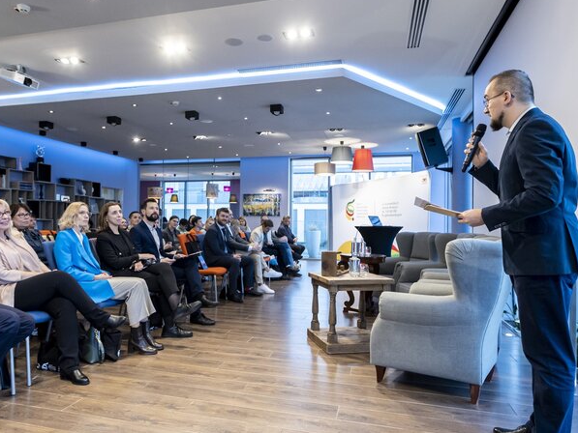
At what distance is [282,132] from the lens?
10712mm

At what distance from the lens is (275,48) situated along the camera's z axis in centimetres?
604

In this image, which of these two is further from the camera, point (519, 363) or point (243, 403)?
point (519, 363)

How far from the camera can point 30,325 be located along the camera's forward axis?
8.49ft

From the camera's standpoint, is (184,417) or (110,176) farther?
(110,176)

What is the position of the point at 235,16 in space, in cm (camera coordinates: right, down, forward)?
(-61, -224, 505)

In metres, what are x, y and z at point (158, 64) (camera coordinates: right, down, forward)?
(-1.95, -2.25, 6.54)

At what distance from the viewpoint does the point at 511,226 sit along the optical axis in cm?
212

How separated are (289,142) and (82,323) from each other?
28.3 ft

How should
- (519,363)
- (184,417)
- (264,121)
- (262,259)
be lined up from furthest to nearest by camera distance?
1. (264,121)
2. (262,259)
3. (519,363)
4. (184,417)

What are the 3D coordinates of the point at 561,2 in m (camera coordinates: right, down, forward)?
(2.02, -1.60, 3.60)

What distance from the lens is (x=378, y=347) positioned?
121 inches

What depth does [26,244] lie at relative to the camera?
3.37m

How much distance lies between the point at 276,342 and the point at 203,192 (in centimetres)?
1203

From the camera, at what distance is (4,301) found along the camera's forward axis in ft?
9.33

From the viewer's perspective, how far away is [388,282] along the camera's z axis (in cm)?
407

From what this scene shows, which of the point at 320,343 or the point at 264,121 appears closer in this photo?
the point at 320,343

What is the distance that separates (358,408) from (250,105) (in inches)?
256

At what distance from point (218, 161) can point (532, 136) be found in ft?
44.6

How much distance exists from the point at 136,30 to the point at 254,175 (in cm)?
902

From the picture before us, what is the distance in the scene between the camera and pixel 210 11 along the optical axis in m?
4.88

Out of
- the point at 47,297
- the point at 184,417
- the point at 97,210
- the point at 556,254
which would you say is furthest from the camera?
the point at 97,210

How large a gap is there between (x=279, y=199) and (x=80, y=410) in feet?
38.5
